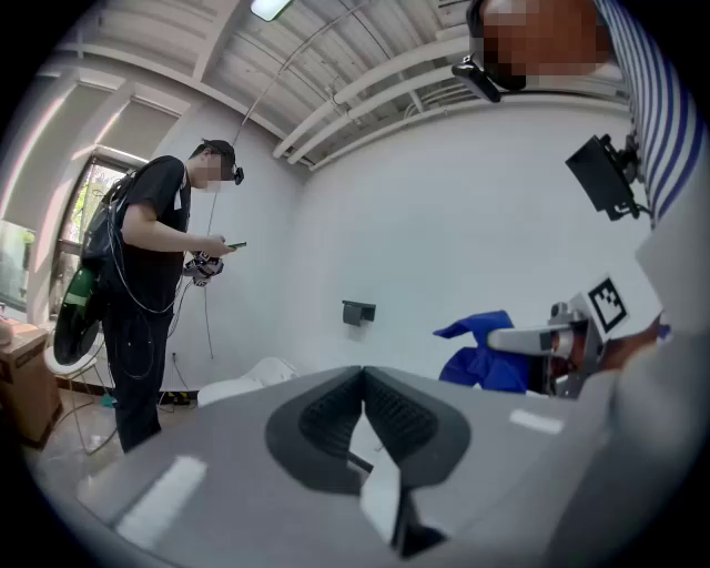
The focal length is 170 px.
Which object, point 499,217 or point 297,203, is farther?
point 297,203

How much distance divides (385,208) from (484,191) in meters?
0.621

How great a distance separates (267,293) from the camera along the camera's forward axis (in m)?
1.534

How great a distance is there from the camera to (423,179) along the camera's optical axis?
3.132ft

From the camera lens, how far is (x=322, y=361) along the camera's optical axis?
1.132 m

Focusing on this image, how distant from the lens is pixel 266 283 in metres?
1.531

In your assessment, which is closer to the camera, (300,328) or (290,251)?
(300,328)

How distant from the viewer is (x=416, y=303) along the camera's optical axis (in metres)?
0.840

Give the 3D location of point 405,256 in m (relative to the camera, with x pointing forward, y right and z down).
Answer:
(0.929, 0.272, -0.141)

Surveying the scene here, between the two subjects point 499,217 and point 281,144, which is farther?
point 281,144

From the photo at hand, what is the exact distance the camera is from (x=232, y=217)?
4.240 feet

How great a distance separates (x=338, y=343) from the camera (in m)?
1.077

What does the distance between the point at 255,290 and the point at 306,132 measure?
1929mm

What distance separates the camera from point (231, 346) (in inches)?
49.44

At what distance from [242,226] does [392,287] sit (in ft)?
4.854

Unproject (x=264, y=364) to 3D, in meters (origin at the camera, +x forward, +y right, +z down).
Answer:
(1.049, -0.680, 0.607)

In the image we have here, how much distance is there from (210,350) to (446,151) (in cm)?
243.4

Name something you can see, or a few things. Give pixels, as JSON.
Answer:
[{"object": "cloth", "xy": [484, 353]}]
